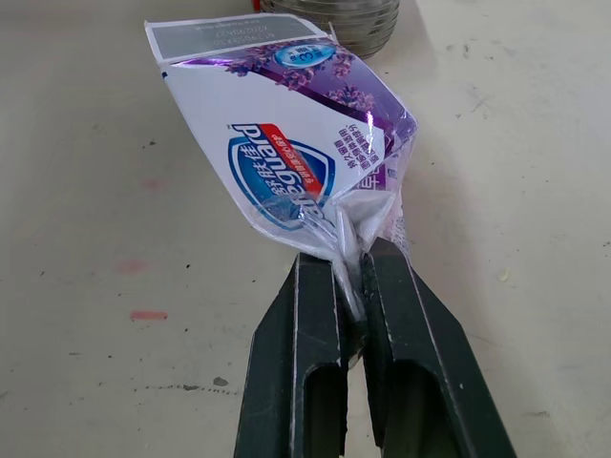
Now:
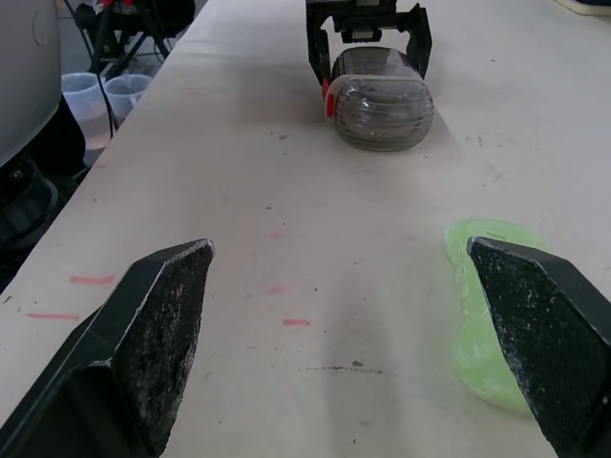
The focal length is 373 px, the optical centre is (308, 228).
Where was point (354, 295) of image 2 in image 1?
[240, 276]
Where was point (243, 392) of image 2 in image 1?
[47, 423]
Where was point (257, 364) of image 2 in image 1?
[78, 379]
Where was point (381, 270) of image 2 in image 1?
hidden
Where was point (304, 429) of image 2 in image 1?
out of view
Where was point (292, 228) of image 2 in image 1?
[177, 173]
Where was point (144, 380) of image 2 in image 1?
on the gripper
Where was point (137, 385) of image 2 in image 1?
on the gripper
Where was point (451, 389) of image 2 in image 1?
hidden
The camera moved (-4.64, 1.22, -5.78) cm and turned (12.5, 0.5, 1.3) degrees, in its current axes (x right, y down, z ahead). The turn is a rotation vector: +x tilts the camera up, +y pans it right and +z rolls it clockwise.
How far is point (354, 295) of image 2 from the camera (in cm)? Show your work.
Match in image 1: (240, 276)
Lens distortion: small
Without the rotation = (240, 276) rotated by (-12.5, -0.5, -1.3) degrees = (235, 364)
Shift in x = 235 - 354 = -119 px
Pixels from centre = 235 - 308 = -73 px
Depth = (focal length * move right - pixels from centre * move ahead) / shift = (373 * (-4.64) - (-73) * (-5.78)) / (-119) = (-1730.72 - 421.94) / (-119) = -2152.66 / (-119) = 18.1 cm
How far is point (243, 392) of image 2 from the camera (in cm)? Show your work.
Match in image 1: (47, 423)
Lens distortion: small
Without the rotation = (47, 423) rotated by (-12.5, -0.5, -1.3) degrees = (6, 551)
Shift in x = 6 - 243 = -237 px
Pixels from centre = 6 - 308 = -302 px
Depth = (focal length * move right - pixels from centre * move ahead) / shift = (373 * (-4.64) - (-302) * (-5.78)) / (-237) = (-1730.72 - 1745.56) / (-237) = -3476.28 / (-237) = 14.7 cm
